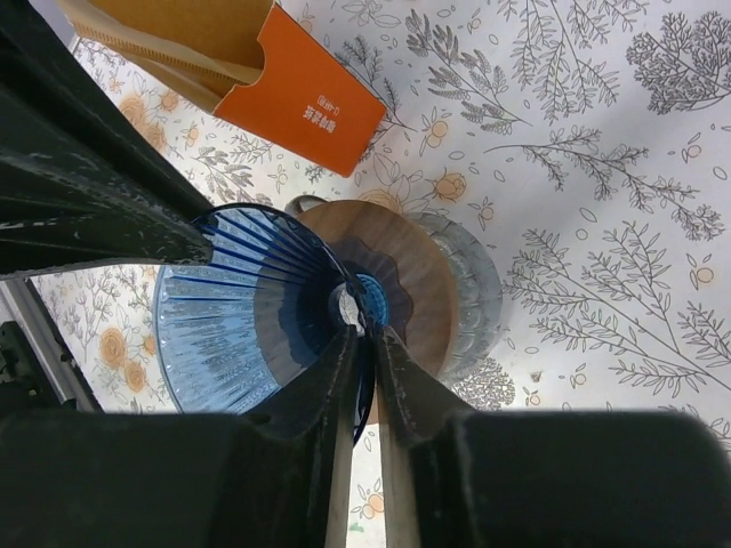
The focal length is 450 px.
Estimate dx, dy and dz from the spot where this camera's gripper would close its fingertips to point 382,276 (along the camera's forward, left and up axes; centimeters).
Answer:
(3.8, -0.7, 2.0)

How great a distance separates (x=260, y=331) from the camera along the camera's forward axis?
0.19 m

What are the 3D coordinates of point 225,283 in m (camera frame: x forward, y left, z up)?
(0.175, 0.057, -0.002)

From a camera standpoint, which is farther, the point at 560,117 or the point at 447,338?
the point at 560,117

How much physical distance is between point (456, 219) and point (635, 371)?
0.13m

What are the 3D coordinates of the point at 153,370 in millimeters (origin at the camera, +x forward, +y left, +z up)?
(407, 198, -84)

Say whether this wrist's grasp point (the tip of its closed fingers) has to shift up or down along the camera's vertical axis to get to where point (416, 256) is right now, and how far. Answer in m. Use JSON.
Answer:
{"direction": "up", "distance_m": 0.029}

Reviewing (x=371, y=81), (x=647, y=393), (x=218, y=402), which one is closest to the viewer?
(x=218, y=402)

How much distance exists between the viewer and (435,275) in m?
0.18

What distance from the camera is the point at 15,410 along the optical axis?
0.44 metres

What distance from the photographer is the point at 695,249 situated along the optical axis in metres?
0.23

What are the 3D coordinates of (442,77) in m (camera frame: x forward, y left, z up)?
(0.288, -0.047, 0.130)

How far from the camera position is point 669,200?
0.769 feet

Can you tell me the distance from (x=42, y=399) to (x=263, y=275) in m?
0.43

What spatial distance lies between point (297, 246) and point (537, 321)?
0.521 ft

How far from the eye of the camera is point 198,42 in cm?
22.5

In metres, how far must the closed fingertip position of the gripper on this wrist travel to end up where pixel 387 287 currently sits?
0.04

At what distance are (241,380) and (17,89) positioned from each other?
0.12m

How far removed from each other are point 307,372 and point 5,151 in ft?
0.27

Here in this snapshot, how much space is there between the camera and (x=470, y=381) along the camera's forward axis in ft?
0.92

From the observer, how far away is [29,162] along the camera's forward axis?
102mm

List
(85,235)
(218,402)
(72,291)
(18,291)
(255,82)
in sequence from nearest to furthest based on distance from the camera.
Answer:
1. (85,235)
2. (218,402)
3. (255,82)
4. (72,291)
5. (18,291)

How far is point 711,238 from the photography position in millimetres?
227

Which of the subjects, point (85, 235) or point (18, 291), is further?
point (18, 291)

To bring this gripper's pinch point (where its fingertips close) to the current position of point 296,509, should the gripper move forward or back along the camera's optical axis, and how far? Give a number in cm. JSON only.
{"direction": "back", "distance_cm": 9.0}

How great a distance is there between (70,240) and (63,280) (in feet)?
1.35
